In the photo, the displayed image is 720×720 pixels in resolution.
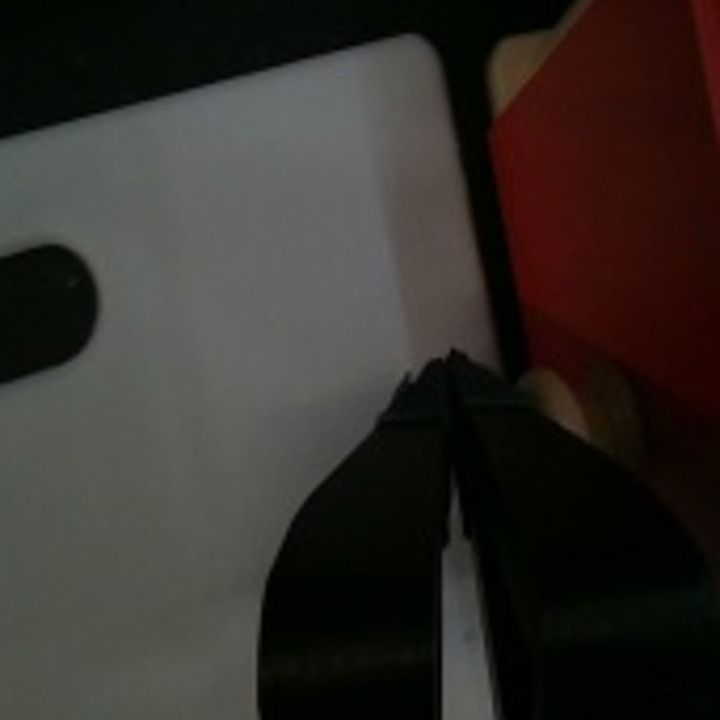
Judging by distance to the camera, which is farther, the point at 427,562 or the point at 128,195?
the point at 128,195

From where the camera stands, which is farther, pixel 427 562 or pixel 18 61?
pixel 18 61

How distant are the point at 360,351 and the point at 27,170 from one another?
86 mm

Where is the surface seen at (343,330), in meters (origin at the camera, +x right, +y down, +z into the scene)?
(-0.004, -0.006, 0.174)

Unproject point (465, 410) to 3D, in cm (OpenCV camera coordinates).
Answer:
(1.9, 0.7, 11.6)

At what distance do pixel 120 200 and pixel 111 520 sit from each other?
58 mm

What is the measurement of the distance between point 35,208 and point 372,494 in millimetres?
112

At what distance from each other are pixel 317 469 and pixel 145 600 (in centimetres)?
4.7

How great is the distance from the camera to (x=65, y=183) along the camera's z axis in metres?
0.161

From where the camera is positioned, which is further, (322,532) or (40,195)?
(40,195)

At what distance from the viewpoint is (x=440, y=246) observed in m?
0.175

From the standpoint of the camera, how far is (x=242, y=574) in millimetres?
170

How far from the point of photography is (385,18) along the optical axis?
0.567ft

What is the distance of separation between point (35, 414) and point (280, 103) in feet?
0.267

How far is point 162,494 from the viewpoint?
167 millimetres

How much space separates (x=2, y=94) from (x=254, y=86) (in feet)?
0.190

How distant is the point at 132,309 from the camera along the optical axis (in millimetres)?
165

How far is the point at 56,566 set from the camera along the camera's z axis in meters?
0.163

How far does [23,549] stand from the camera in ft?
0.530

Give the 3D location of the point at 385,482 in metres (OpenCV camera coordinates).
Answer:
(0.004, 0.013, 0.094)

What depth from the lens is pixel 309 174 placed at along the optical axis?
0.172 metres
